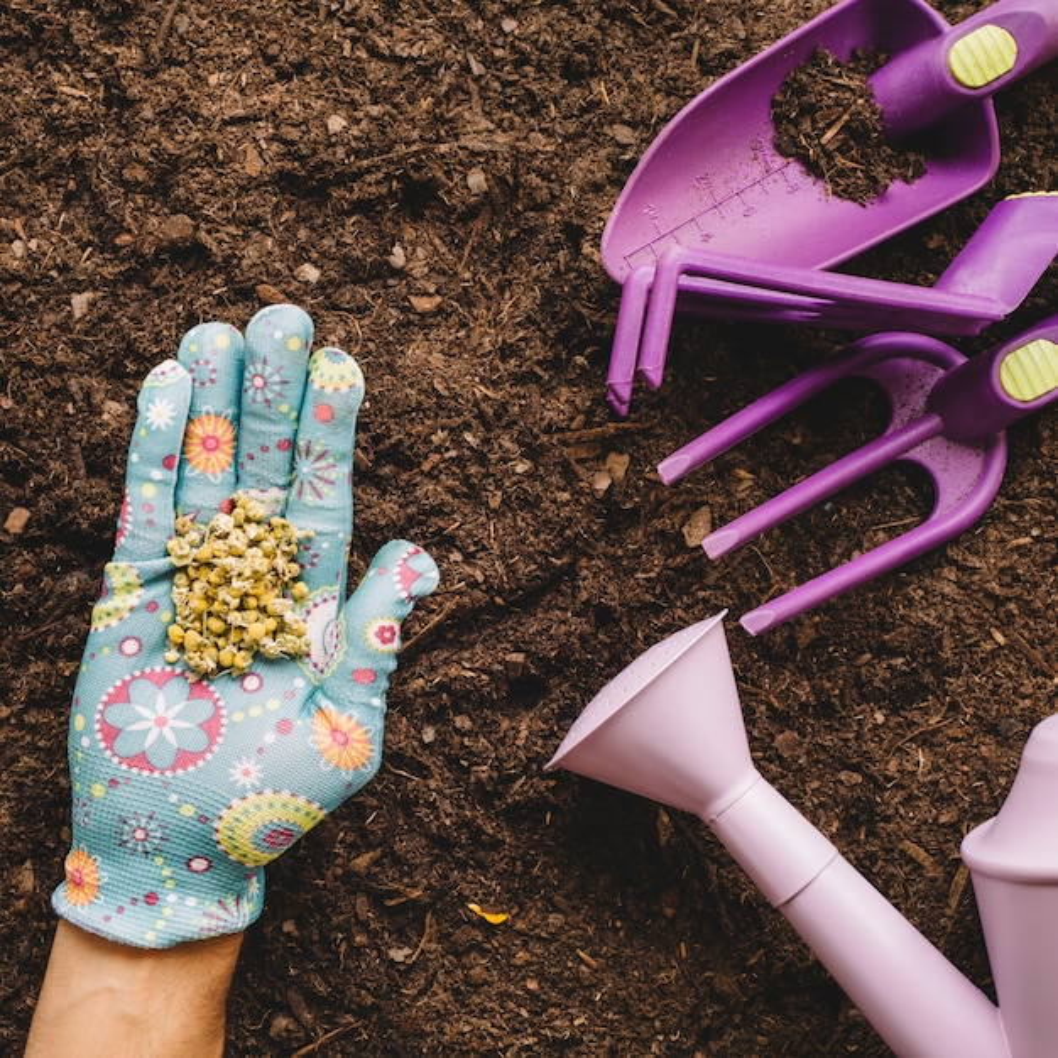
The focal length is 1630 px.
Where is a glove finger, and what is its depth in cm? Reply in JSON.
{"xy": [327, 469], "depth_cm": 55.3}
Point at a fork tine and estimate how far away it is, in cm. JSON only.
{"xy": [888, 550], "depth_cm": 57.7}
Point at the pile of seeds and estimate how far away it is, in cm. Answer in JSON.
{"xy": [235, 590], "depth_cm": 54.0}
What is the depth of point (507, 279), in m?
0.59
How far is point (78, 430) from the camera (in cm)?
57.0
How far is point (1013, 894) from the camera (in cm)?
51.1
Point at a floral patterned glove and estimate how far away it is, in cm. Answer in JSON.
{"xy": [266, 715], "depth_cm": 54.1}
